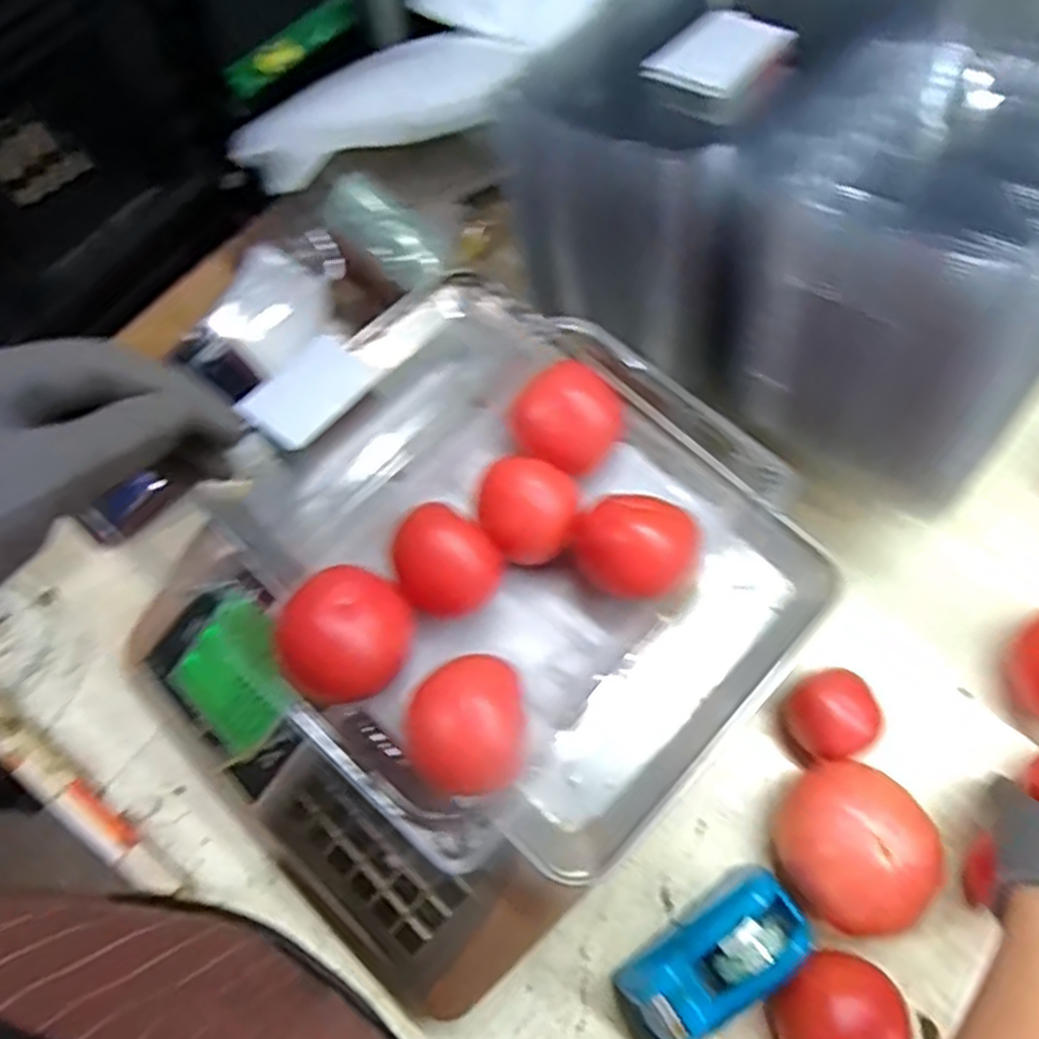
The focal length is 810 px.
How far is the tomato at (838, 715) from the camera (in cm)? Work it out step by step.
Opposite edges: (779, 715), (883, 715)
Physical size ≈ 6.9 cm
Apparent size = 883 − 779 = 104 px
Distance = focal length × physical size ÷ apparent size = 810 × 6.9 ÷ 104 = 53.7 cm
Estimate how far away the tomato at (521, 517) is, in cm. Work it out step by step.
Opposite edges: (526, 456), (526, 567)
Physical size ≈ 6.2 cm
Apparent size = 567 − 456 = 111 px
Distance = focal length × physical size ÷ apparent size = 810 × 6.2 ÷ 111 = 45.2 cm
